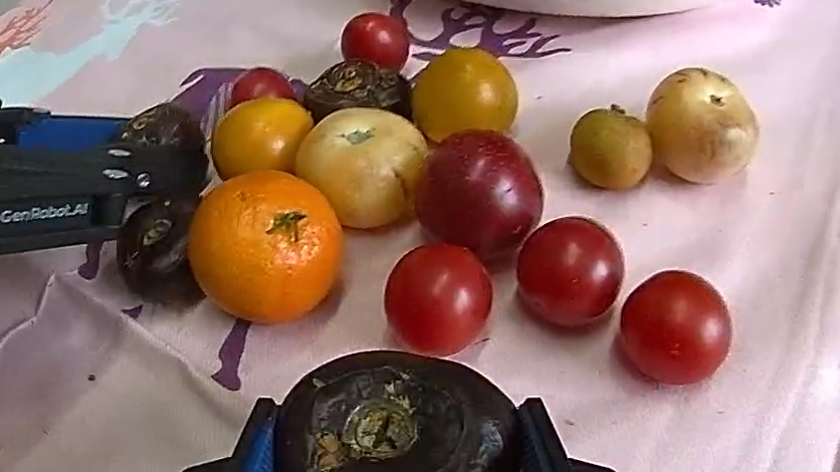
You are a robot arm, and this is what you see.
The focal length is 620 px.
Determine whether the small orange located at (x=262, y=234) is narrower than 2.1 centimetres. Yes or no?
No.
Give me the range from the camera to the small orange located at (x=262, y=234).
Maybe 16.3 centimetres.
